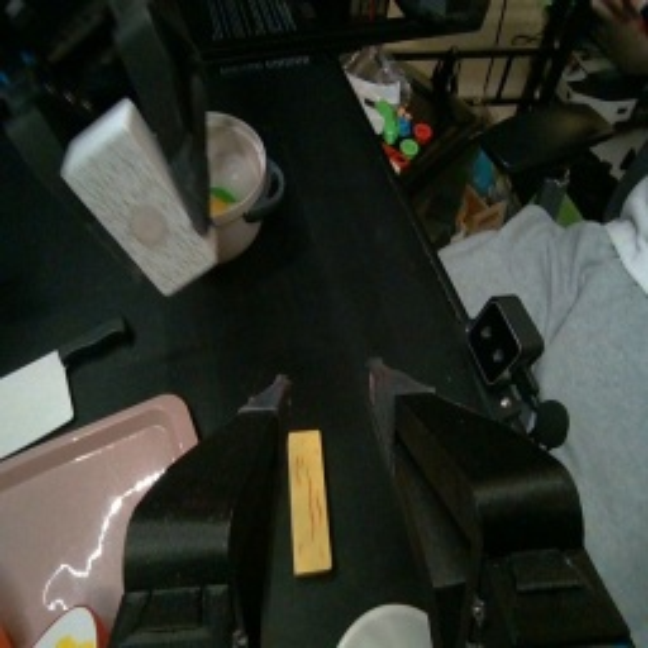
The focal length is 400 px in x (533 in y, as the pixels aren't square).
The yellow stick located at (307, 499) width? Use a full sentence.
The width of the yellow stick located at (307, 499) is 27mm.
